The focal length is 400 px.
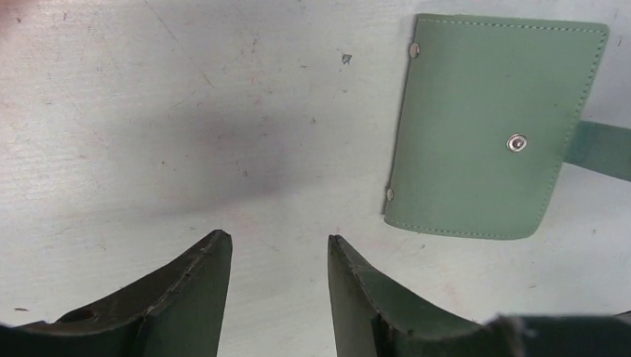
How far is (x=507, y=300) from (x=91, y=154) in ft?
0.928

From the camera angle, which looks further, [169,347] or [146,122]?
[146,122]

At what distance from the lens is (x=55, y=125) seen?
15.2 cm

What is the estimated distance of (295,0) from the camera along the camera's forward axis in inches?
6.59

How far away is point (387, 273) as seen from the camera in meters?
0.243

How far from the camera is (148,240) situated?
182mm

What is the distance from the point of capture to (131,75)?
0.155 m

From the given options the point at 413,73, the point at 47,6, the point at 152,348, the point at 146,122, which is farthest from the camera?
the point at 413,73

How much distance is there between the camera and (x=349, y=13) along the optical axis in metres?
0.178

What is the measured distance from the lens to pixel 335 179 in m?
0.206

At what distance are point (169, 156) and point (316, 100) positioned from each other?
70mm

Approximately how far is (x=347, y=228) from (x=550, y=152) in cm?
10.5

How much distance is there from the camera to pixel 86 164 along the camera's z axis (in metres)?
0.161

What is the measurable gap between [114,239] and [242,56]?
0.327 ft

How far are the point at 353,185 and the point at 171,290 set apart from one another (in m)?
0.136

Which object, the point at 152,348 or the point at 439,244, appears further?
the point at 439,244

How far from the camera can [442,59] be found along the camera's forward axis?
183 mm

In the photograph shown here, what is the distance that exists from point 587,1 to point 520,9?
0.042 meters

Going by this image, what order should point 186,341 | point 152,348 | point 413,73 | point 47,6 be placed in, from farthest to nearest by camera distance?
point 413,73
point 47,6
point 186,341
point 152,348

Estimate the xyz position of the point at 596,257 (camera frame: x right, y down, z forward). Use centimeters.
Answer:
(21.0, 6.0, 31.0)

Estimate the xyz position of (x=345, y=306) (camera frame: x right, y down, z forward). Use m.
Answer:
(0.007, 0.031, 0.098)

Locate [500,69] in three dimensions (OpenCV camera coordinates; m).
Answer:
(0.080, -0.048, 0.182)
